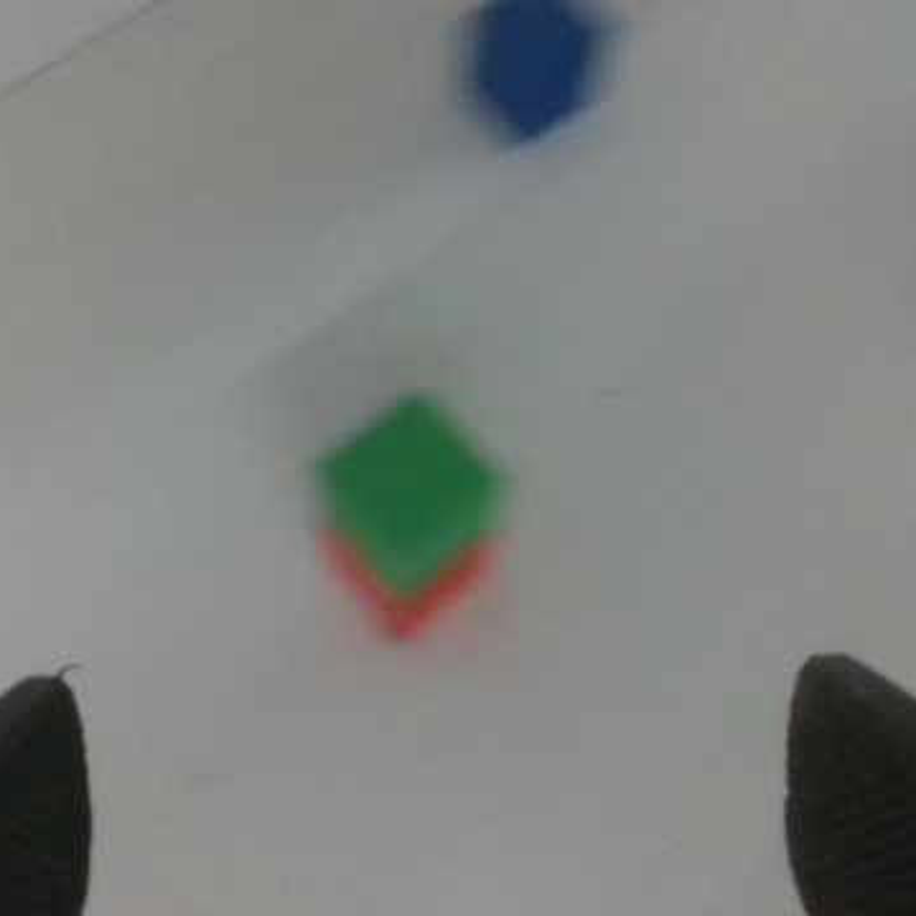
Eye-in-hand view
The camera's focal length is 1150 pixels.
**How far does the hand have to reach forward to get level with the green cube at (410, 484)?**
It's 275 millimetres.

